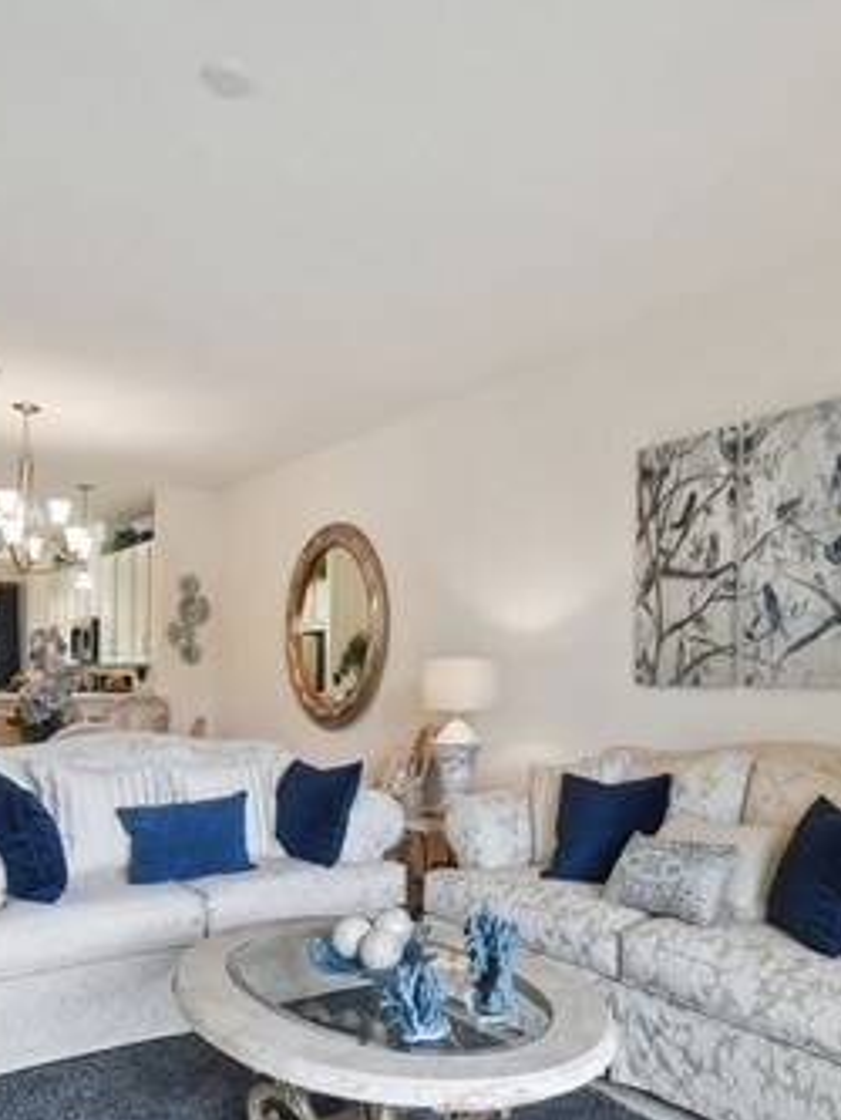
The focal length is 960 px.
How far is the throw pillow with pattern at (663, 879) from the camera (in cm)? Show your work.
Edge pixels: (615, 863), (727, 887)
Actual size ≈ 33.5 cm
Size in the image = √((727 - 615)² + (887 - 863)²) = 115 px
Depth = focal length × actual size / size in the image = 960 × 33.5 / 115 = 279.7 cm
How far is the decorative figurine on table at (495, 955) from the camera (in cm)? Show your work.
Edge pixels: (491, 906), (491, 1019)
Actual size ≈ 25.1 cm
Size in the image = 1019 - 906 = 113 px
Depth = focal length × actual size / size in the image = 960 × 25.1 / 113 = 213.2 cm
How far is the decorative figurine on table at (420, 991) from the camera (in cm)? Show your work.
Edge pixels: (411, 939), (444, 1044)
Actual size ≈ 23.0 cm
Size in the image = √((444 - 411)² + (1044 - 939)²) = 110 px
Depth = focal length × actual size / size in the image = 960 × 23.0 / 110 = 200.7 cm
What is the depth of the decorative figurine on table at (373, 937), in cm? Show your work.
Edge pixels: (308, 953), (423, 935)
Actual size ≈ 28.4 cm
Size in the image = √((423 - 308)² + (953 - 935)²) = 116 px
Depth = focal length × actual size / size in the image = 960 × 28.4 / 116 = 235.0 cm
